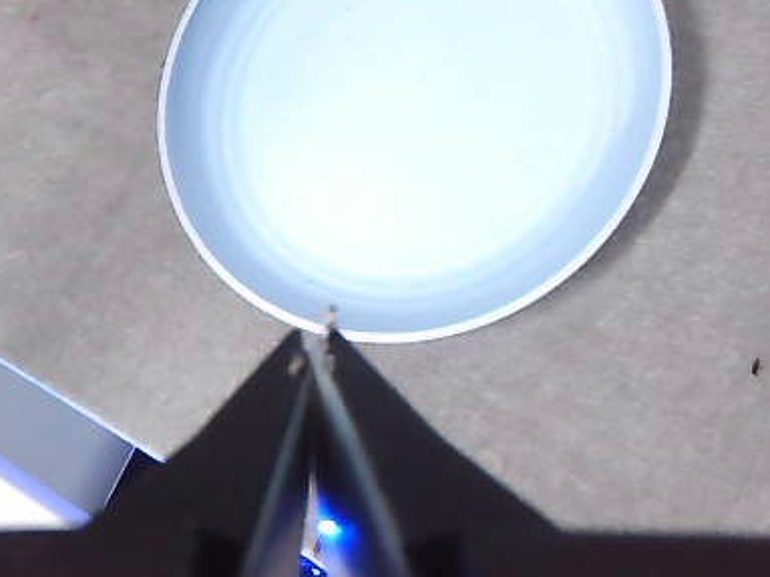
Is the light-blue plate at (419,91) left or right of the gripper, and by how much? -> 43 mm to the right
Compute the distance along the gripper's forward axis from the finger tips to the light-blue plate at (419,91). -> 253 mm
